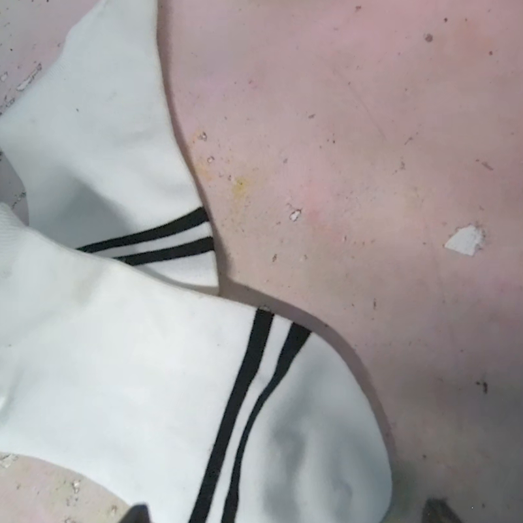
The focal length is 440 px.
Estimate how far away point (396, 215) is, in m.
0.16
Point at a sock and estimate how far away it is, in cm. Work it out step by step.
Pixel: (128, 378)
Endpoints: (113, 492), (215, 296)
Span in the image = √((215 - 113)² + (492 - 296)²) = 221 px
True span ≈ 7.8 cm
Distance = focal length × true span / span in the image = 440 × 7.8 / 221 = 15.5 cm
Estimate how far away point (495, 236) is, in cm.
14.7
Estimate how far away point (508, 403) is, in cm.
13.7
